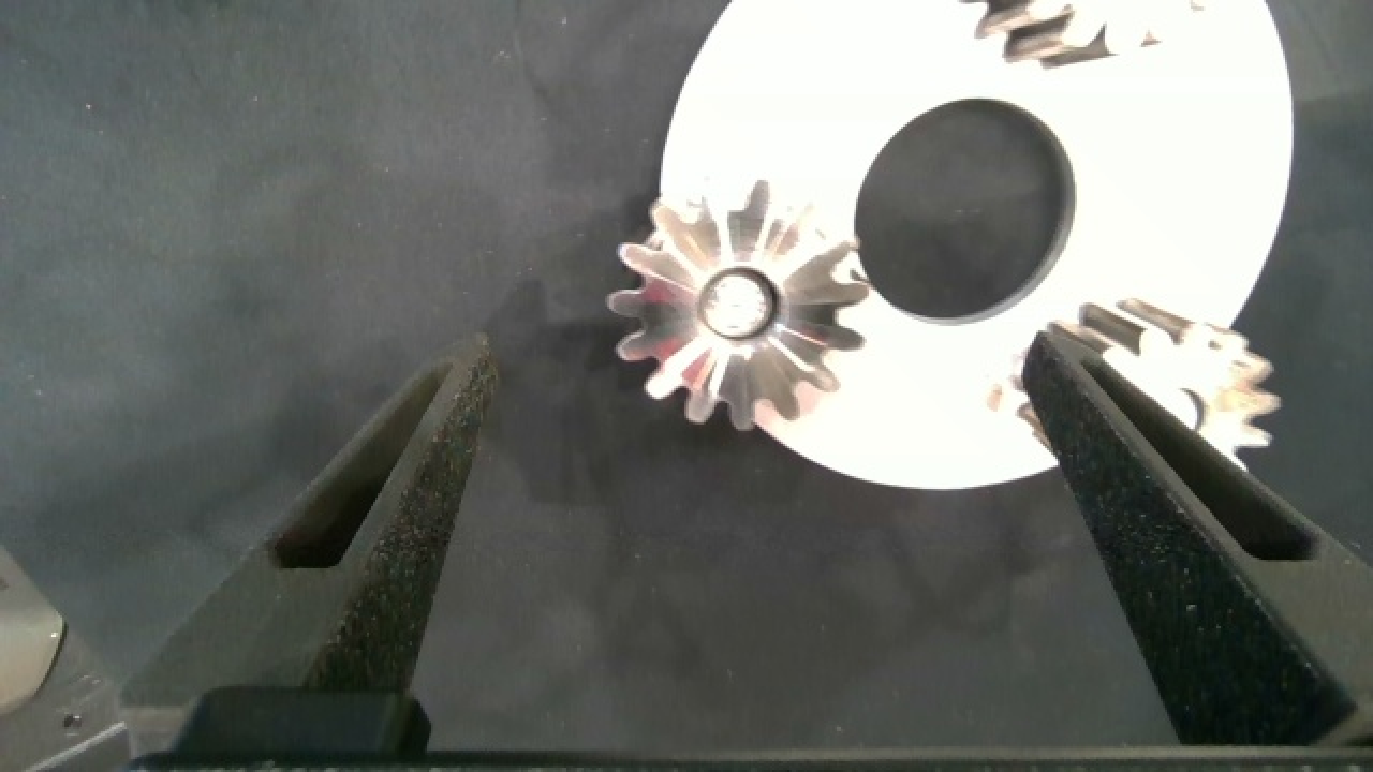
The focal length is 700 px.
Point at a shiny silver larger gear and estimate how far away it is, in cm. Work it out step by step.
Pixel: (741, 297)
Edge pixels: (643, 326), (868, 283)
Span in the image = √((868 - 643)² + (326 - 283)²) = 229 px
Real span ≈ 4.4 cm
Depth = focal length × real span / span in the image = 700 × 4.4 / 229 = 13.4 cm
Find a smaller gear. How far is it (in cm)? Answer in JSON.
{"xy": [1080, 35], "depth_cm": 11.9}
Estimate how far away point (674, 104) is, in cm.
15.5
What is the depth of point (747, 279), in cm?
13.3
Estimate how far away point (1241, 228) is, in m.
0.15
